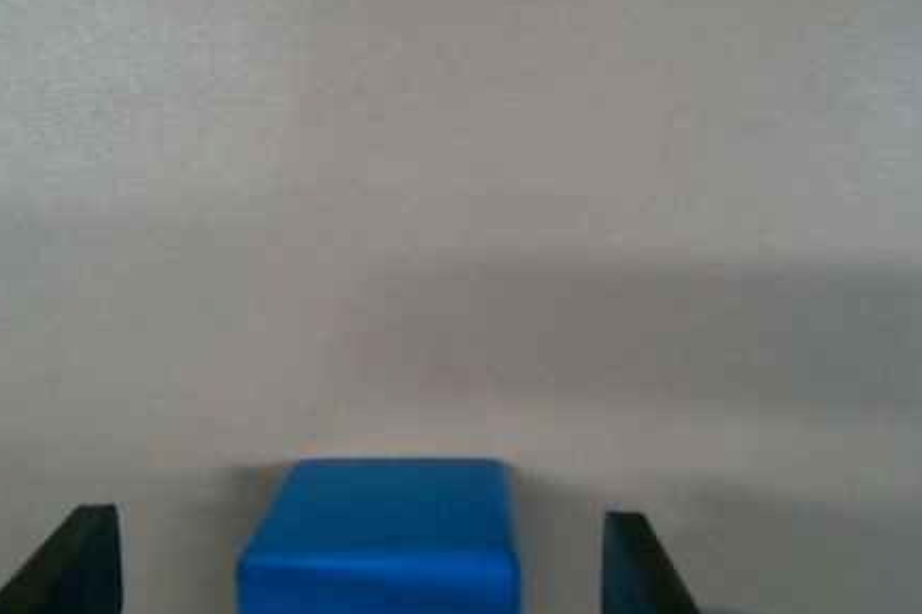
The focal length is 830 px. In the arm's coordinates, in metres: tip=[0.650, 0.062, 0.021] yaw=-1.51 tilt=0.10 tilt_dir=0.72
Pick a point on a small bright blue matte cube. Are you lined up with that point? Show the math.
Small bright blue matte cube: at (379, 595)
Where the gripper would land: (369, 532)
Gap right in the image ≈ 0.004 m
Gap up in the image ≈ -0.001 m
Image right, in the arm's axes = (cos(yaw), sin(yaw)) = (cos(-1.51), sin(-1.51)) = (0.061, -0.998)
Image up, in the arm's axes = (-sin(yaw), cos(yaw)) = (0.998, 0.061)
Move = gap right × image right + gap up × image up = 0.004 × (0.061, -0.998) + (-0.001) × (0.998, 0.061) = (-0.001, -0.004) m
New position = tip + move = (0.650, 0.062) + (-0.001, -0.004) = (0.649, 0.058) m
Length of the move = √((-0.001)² + (-0.004)²) = 0.004 m
Lined up (within 0.02 m)? 0.004 < 0.02, so yes
